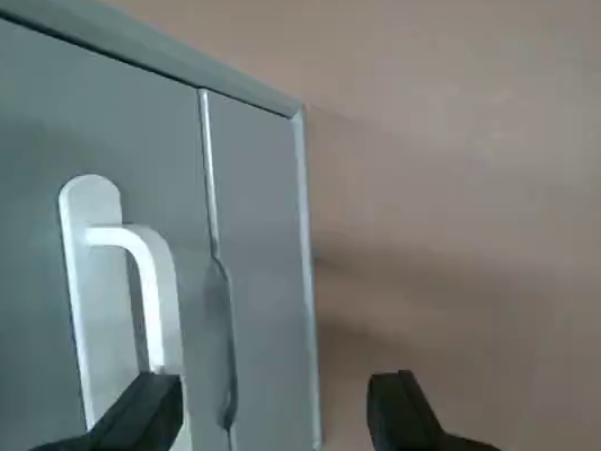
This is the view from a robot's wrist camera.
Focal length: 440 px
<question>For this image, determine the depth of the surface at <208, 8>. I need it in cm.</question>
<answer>43.3 centimetres</answer>
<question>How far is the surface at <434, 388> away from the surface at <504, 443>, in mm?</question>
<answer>74 millimetres</answer>
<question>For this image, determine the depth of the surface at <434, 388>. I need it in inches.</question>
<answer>15.3 inches</answer>
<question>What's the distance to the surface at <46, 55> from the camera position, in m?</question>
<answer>0.164 metres</answer>
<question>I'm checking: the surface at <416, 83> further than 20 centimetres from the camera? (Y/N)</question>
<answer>Y</answer>
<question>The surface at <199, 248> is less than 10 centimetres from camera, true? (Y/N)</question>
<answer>N</answer>
